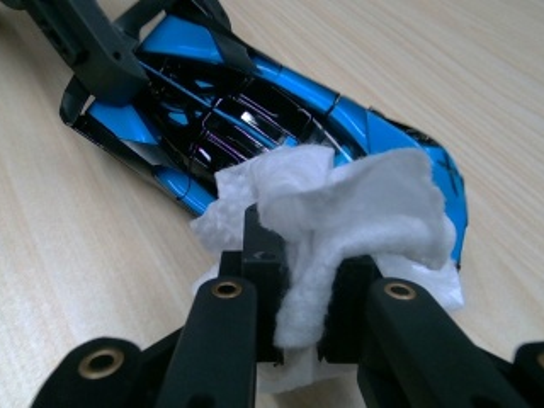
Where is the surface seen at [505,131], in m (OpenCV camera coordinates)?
(0.129, -0.040, 0.209)

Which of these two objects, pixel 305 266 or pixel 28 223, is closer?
pixel 305 266

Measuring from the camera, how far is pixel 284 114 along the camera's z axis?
0.131m

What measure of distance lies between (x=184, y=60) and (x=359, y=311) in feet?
0.349

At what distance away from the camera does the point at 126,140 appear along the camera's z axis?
0.134 meters

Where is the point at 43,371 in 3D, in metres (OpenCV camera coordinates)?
(-0.069, 0.050, 0.107)

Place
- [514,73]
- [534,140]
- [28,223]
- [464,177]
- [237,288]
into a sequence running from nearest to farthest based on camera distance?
[237,288], [28,223], [464,177], [534,140], [514,73]

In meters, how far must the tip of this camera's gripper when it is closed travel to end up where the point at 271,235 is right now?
0.032

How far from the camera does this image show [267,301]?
74 mm

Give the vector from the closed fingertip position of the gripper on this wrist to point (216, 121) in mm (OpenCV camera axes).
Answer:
(-23, -36, 20)

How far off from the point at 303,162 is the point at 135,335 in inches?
3.12

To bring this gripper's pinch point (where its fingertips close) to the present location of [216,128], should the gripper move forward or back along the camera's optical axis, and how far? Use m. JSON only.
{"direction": "forward", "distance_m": 0.020}

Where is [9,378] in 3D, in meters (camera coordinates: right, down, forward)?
(-0.077, 0.051, 0.104)

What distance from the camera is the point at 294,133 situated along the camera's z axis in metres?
0.131

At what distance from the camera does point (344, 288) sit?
77 mm

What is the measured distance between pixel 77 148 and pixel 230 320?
0.133 metres

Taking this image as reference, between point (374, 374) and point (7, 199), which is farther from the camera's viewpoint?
point (7, 199)

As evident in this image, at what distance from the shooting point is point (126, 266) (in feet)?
0.427

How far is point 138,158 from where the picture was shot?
13.7 centimetres

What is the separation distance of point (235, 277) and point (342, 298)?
0.024 metres

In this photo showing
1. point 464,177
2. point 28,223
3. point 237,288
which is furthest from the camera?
point 464,177

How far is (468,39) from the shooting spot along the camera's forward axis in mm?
266

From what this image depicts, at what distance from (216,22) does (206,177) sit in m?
0.059

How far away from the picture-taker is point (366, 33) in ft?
0.826

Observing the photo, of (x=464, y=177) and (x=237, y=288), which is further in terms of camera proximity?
(x=464, y=177)

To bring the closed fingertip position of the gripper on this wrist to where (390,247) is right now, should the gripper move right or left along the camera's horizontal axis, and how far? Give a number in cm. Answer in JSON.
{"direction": "right", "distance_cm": 2.3}
